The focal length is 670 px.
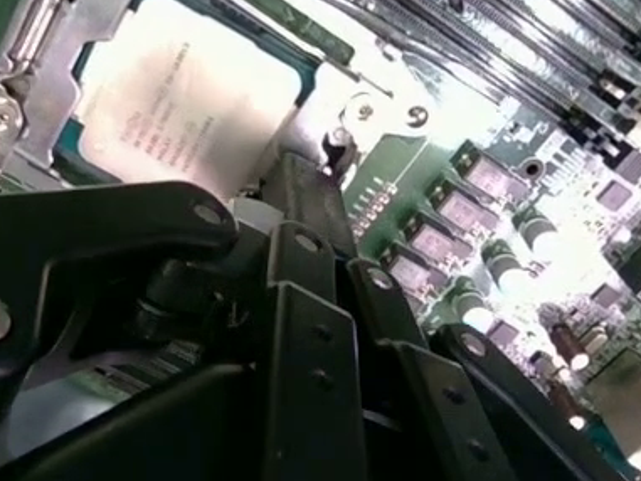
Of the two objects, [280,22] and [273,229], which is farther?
[280,22]

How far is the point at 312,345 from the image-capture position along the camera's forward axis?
0.288ft

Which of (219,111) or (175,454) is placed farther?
(219,111)

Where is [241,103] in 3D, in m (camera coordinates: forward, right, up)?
(0.147, -0.018, 0.030)

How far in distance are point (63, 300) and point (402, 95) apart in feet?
0.317

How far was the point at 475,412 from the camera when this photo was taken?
9.3 cm

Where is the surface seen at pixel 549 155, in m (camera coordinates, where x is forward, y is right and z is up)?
(0.166, 0.054, 0.020)

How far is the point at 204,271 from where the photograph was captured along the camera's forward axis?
0.343 feet

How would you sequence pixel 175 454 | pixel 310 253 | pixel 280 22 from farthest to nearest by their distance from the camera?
1. pixel 280 22
2. pixel 310 253
3. pixel 175 454

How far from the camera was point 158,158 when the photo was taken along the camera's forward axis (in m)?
0.151

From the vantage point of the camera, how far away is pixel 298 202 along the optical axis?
0.139m

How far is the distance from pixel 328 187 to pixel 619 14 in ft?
0.234

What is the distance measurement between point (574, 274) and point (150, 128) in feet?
0.377

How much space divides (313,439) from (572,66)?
0.115 meters

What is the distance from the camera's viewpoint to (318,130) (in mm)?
152

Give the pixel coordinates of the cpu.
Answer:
(196, 93)

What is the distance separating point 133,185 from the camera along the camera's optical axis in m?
0.105

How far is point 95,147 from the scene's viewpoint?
0.150 m
